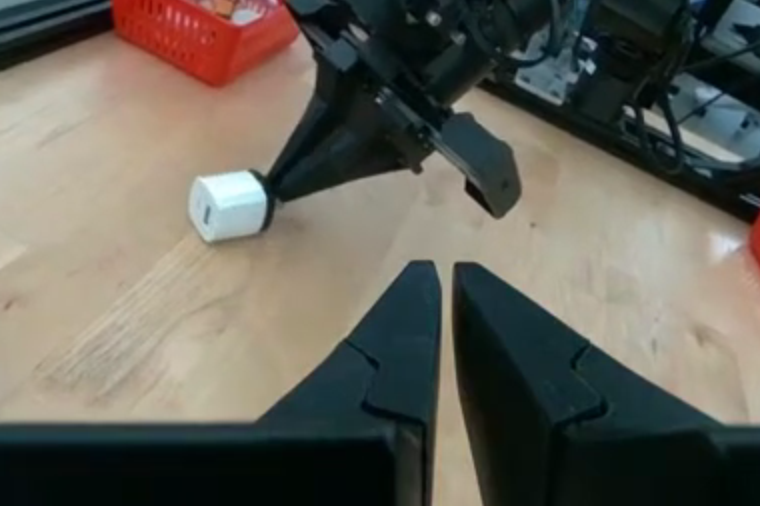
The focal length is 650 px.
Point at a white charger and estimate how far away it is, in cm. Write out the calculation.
Pixel: (229, 203)
Opposite edges: (188, 212), (271, 200)
Span in pixels = sqrt((271 - 188)**2 + (212 - 200)**2) = 84 px
Real span ~ 4.3 cm
Distance = focal length * real span / span in pixels = 650 * 4.3 / 84 = 33.3 cm
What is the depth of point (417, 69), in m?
0.325
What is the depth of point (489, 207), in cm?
31.6
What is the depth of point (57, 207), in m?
0.313
